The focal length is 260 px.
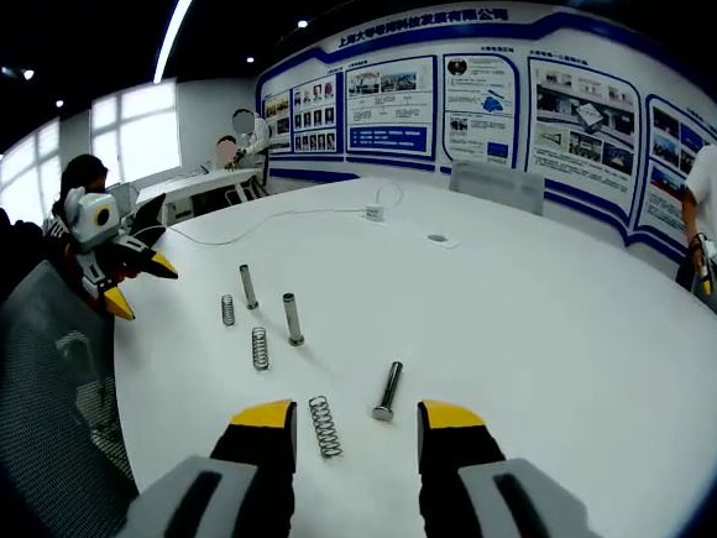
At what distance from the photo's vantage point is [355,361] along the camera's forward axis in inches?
9.54

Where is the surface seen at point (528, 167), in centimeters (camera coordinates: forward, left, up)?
(159.7, -130.6, 80.0)

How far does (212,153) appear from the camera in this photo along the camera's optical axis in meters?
3.76

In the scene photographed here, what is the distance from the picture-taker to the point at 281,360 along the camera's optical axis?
9.50 inches

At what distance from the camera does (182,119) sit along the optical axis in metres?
3.08

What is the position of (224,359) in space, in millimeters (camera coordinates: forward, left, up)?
(237, 141, -93)

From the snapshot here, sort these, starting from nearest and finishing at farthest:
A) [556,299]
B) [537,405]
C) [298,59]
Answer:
[537,405]
[556,299]
[298,59]

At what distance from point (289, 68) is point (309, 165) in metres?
1.68

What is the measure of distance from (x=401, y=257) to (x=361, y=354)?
0.23 metres

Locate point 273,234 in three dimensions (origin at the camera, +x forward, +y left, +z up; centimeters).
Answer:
(55.5, 18.7, 7.8)

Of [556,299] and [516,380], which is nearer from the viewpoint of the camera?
[516,380]

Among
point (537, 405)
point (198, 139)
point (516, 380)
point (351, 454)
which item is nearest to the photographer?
point (351, 454)

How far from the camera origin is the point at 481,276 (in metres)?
0.39

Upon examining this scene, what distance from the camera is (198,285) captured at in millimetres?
368

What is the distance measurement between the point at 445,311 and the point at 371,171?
8.859 feet

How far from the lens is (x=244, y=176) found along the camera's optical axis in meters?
2.06

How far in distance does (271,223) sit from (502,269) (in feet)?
1.75

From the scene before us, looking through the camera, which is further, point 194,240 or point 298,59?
point 298,59

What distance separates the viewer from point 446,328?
0.28m

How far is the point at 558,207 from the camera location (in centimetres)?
153.2

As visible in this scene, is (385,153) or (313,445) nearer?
(313,445)

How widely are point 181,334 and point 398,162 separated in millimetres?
2567

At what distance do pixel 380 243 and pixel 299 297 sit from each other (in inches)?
8.79
